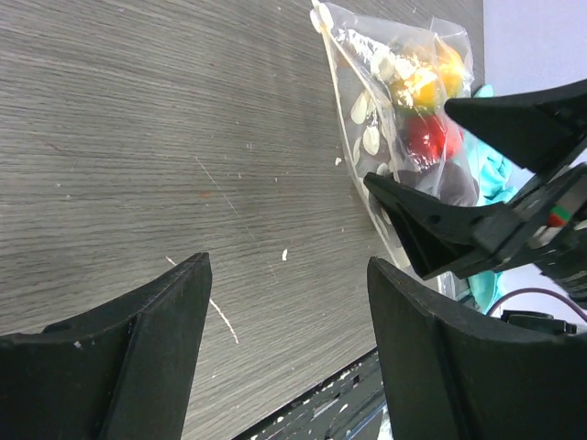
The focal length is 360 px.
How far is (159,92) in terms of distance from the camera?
199mm

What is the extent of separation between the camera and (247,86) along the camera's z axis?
9.71 inches

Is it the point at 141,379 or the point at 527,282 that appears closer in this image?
the point at 141,379

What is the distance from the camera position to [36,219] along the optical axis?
0.157 m

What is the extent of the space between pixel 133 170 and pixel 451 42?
327 mm

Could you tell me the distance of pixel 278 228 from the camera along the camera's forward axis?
0.270m

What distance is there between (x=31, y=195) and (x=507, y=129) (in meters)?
0.271

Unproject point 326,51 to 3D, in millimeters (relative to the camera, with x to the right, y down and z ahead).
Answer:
(28, -145, 307)

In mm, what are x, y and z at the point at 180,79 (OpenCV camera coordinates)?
(-66, -83, 209)

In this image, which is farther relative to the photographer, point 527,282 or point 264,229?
point 527,282

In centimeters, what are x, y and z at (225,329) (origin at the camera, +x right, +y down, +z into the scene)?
(-4.5, 7.0, 23.3)

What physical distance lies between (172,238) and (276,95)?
0.134m

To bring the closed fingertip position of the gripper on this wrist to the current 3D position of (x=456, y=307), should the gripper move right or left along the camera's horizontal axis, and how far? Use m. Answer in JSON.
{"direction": "right", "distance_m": 0.044}

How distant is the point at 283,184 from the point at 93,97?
0.455 ft

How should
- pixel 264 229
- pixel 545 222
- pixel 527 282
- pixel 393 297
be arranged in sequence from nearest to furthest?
pixel 393 297
pixel 545 222
pixel 264 229
pixel 527 282

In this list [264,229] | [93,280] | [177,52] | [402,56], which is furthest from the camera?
[402,56]

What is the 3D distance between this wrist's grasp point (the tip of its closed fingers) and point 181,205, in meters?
0.091

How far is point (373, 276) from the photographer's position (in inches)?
5.34

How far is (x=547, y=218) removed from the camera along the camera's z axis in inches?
6.00

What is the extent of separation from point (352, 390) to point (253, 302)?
164mm

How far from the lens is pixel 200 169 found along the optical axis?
21.9 cm

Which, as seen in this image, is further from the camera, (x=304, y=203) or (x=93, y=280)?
(x=304, y=203)

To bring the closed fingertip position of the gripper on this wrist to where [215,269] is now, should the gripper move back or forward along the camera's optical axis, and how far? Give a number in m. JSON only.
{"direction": "forward", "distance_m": 0.078}

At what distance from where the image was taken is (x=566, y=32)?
65.3 cm

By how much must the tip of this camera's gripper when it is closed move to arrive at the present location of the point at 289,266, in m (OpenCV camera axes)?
(-0.001, 0.018, 0.129)

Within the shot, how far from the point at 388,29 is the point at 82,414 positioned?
13.90 inches

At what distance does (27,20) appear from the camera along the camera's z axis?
15.5 cm
